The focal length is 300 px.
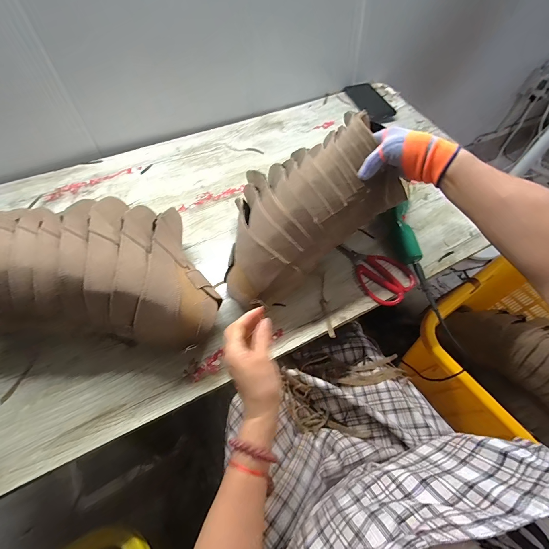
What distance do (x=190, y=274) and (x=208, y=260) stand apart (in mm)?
130

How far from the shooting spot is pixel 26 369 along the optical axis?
0.461m

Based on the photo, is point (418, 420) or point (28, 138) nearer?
point (418, 420)

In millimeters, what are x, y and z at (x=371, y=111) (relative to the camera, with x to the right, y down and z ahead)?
(286, -480, 883)

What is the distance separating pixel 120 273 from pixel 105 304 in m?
0.048

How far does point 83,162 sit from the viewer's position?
0.721 meters

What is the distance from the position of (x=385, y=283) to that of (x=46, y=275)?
1.744ft

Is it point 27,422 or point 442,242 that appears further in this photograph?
point 442,242

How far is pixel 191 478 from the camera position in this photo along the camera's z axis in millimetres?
856

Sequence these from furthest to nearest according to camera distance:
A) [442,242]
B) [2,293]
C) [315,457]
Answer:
[442,242], [315,457], [2,293]

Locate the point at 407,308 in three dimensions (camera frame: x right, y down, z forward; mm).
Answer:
(455, 118, 1027)

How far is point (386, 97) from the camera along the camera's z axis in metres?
0.924

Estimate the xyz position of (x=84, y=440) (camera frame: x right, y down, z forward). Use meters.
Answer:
(-0.256, 0.224, 0.404)

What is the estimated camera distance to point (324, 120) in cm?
85.4

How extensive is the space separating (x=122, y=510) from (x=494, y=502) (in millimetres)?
912

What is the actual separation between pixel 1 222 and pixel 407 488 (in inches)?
23.88

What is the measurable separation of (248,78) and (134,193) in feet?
1.455

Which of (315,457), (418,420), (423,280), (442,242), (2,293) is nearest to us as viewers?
(2,293)

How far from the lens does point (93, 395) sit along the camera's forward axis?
1.445ft

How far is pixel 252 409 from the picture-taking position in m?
0.342

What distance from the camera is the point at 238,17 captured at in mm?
700

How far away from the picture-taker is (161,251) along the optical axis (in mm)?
431

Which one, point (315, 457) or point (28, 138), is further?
point (28, 138)
